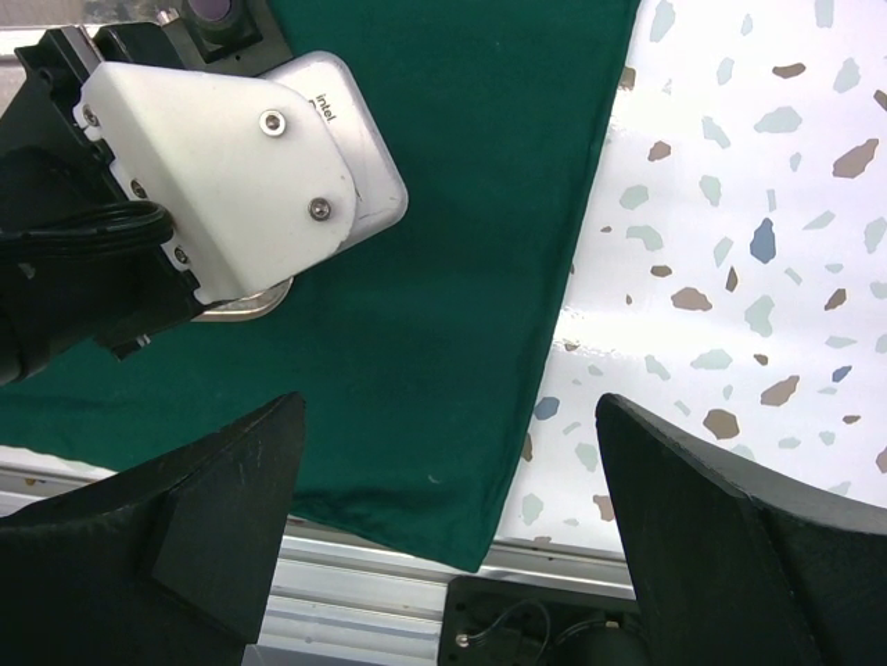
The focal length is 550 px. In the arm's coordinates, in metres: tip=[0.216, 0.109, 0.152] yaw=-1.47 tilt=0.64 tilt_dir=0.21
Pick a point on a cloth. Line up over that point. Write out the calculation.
Cloth: at (410, 340)
Spot straight below the gripper: (473, 310)
Offset right in the picture ≈ -0.034 m
Offset up in the picture ≈ -0.017 m
Picture right, in the arm's axes = (cos(yaw), sin(yaw)) = (cos(-1.47), sin(-1.47)) = (0.101, -0.995)
Picture up, in the arm's axes = (-sin(yaw), cos(yaw)) = (0.995, 0.101)
Move = offset right × picture right + offset up × picture up = -0.034 × (0.101, -0.995) + (-0.017) × (0.995, 0.101) = (-0.020, 0.032) m
New position = tip + move = (0.216, 0.109) + (-0.020, 0.032) = (0.196, 0.141) m
Distance to move = √((-0.020)² + 0.032²) = 0.038 m
Lined up already (within 0.02 m)? 0.038 ≥ 0.02, so no
